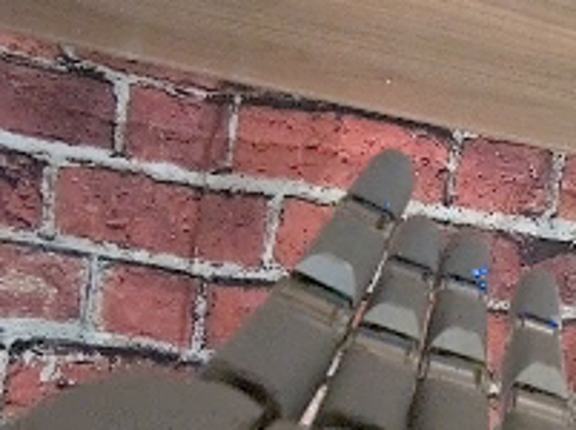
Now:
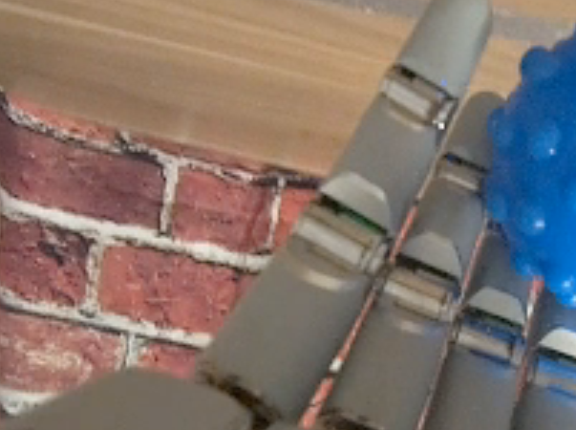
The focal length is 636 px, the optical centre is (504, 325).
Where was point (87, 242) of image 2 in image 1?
[39, 164]
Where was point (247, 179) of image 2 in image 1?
[202, 96]
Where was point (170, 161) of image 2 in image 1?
[119, 79]
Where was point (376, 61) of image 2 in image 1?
out of view
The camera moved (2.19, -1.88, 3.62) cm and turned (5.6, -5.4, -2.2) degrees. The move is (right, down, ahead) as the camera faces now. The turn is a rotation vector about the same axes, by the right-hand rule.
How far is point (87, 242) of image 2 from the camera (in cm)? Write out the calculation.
Match in image 1: (39, 164)
Lens distortion: small, but non-square pixels can throw off triangulation
Depth ≈ 53.7 cm
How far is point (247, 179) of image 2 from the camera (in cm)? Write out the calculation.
Match in image 1: (202, 96)
Lens distortion: small, but non-square pixels can throw off triangulation
Depth ≈ 55.9 cm
